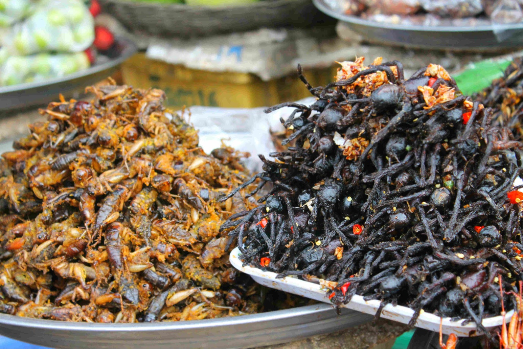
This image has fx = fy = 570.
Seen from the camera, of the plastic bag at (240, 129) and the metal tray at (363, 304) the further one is the plastic bag.
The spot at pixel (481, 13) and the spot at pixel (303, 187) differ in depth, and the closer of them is the spot at pixel (303, 187).
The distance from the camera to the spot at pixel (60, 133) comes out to 46.8 centimetres.
